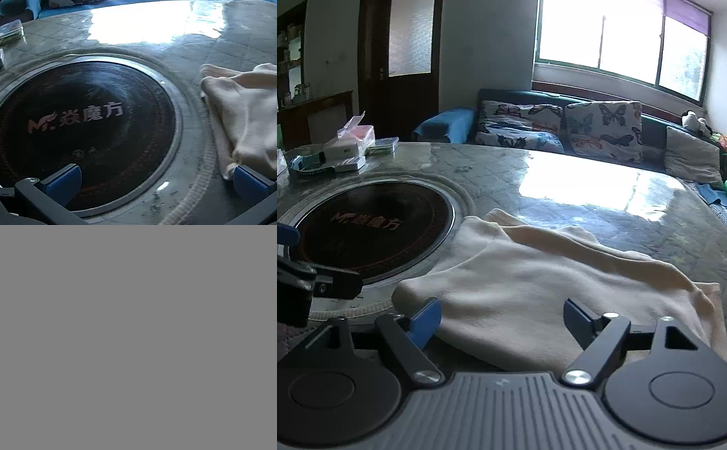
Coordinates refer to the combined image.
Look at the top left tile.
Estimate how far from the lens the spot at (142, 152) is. 227 mm
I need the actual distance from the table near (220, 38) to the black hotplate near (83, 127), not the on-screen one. 294 mm
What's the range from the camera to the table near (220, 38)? 397 mm
